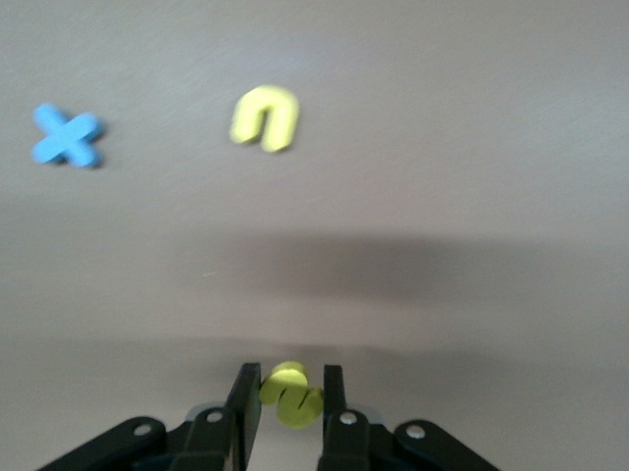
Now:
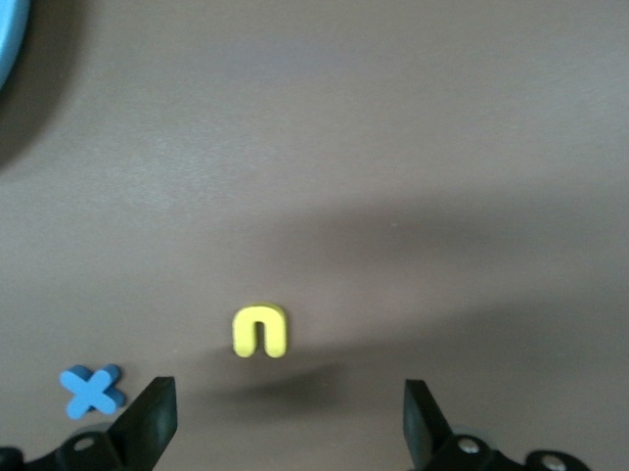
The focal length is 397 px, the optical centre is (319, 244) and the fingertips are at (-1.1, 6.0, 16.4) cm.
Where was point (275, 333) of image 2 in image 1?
[280, 123]
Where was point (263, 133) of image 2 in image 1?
out of view
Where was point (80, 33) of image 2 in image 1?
out of view
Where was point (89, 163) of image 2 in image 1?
out of view
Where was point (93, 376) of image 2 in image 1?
[72, 121]
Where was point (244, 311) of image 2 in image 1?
[256, 90]
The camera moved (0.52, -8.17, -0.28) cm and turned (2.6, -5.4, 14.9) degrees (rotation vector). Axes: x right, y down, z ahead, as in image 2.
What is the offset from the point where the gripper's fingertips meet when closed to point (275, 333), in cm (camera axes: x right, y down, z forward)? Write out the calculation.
Same point in image 1: (280, 123)
Lens distortion: small
Without the rotation = (280, 123) rotated by (-2.6, 5.4, -14.9) degrees = (291, 152)
Shift in y = 152 - 333 = -181 px
Pixels from centre = 152 - 244 = -92 px
Depth = (focal length * move down - pixels from centre * move ahead) / shift = (397 * (-8.17) - (-92) * (-0.28)) / (-181) = (-3243.49 - 25.76) / (-181) = -3269.25 / (-181) = 18.1 cm
Right of the camera = (x - centre x) * depth / focal length = (275 - 319) * 18.1 / 397 = -2.0 cm
Down from the camera = (y - centre y) * depth / focal length = (333 - 244) * 18.1 / 397 = 4.1 cm
Offset = (right, down, depth) - fingertips = (-2.0, 4.1, 18.1) - (-1.1, 6.0, 16.4) = (-0.9, -1.9, 1.7) cm
Would closing now pinch that exact spot? no
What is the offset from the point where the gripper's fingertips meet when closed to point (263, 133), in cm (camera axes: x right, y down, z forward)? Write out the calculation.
Same point in image 1: out of view, so can't triangulate
Estimated depth: about 17.7 cm
Right of the camera = (x - centre x) * depth / focal length = (263 - 319) * 17.7 / 397 = -2.5 cm
Down from the camera = (y - centre y) * depth / focal length = (133 - 244) * 17.7 / 397 = -4.9 cm
Offset = (right, down, depth) - fingertips = (-2.5, -4.9, 17.7) - (-1.1, 6.0, 16.4) = (-1.4, -10.9, 1.3) cm
Would closing now pinch that exact spot? no
